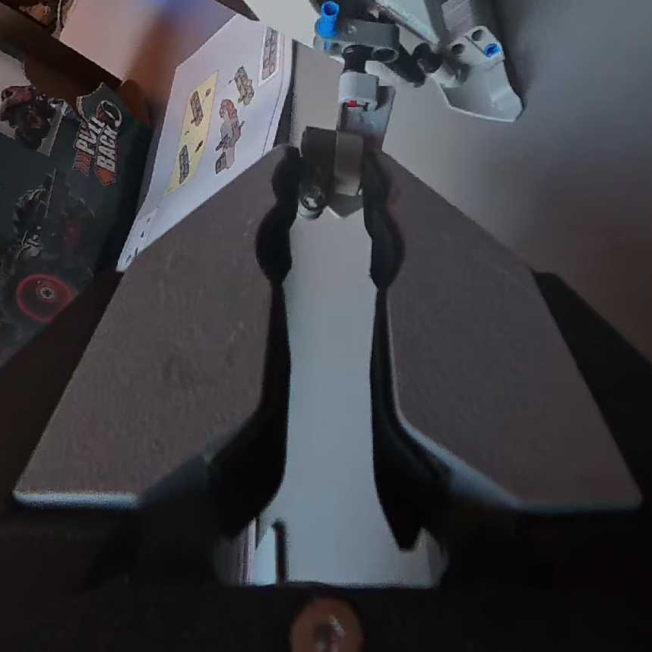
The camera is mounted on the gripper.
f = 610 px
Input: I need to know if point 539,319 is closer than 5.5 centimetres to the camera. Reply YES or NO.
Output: NO.
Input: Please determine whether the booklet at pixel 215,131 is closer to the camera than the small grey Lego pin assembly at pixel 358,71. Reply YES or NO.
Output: NO.
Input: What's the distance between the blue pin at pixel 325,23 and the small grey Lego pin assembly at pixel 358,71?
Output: 1.8 centimetres.
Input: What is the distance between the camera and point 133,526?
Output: 6.8 centimetres.
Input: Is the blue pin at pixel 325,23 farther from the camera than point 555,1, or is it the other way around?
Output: Point 555,1.
